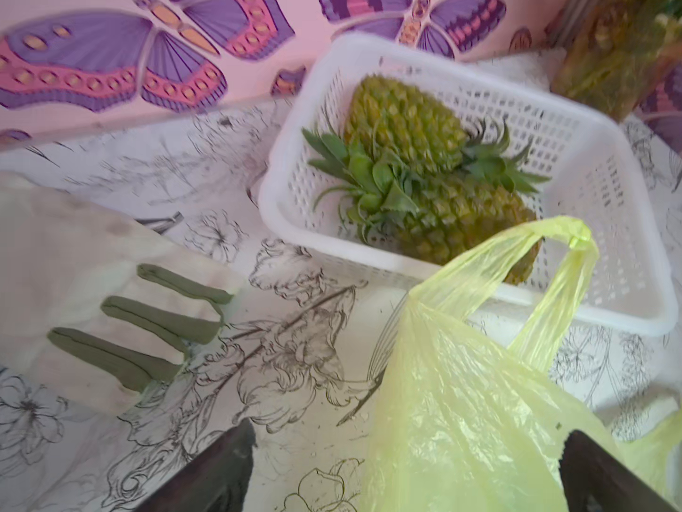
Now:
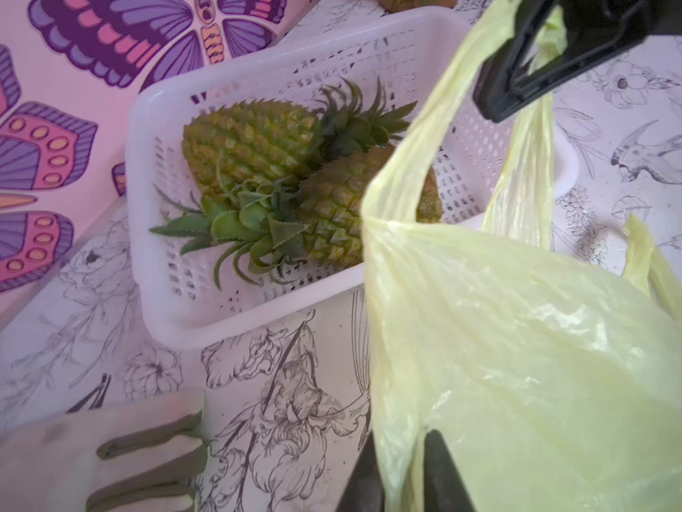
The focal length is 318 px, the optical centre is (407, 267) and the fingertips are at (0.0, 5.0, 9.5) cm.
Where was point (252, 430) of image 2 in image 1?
[262, 341]
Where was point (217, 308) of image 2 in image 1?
[303, 222]
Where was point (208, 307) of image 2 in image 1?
[299, 216]
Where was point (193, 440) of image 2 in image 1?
[214, 312]
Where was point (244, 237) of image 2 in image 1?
[362, 185]
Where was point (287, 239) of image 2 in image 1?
[396, 208]
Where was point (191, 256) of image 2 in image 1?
[311, 171]
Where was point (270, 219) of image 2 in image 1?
[394, 184]
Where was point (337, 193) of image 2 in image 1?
[458, 202]
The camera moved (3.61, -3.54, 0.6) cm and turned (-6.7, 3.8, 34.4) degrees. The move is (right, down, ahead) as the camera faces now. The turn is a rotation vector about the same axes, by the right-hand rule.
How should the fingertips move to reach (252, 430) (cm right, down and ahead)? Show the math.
In image 1: (262, 341)
Lens distortion: small, but non-square pixels can throw off triangulation
Estimated depth ~ 28.0 cm
Right of the camera ~ -13.6 cm
Down from the camera ~ 13.4 cm
Offset = (right, down, depth) - fingertips = (-13.6, 13.4, 28.0) - (0.0, 5.0, 9.5) = (-13.6, 8.4, 18.5) cm
Would the fingertips close on that exact spot? no
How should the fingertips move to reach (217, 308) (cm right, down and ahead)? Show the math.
In image 1: (303, 222)
Lens distortion: small, but non-square pixels can throw off triangulation
Estimated depth ~ 27.1 cm
Right of the camera ~ -16.1 cm
Down from the camera ~ 3.3 cm
Offset = (right, down, depth) - fingertips = (-16.1, 3.3, 27.1) - (0.0, 5.0, 9.5) = (-16.1, -1.7, 17.6) cm
Would the fingertips close on that exact spot? no
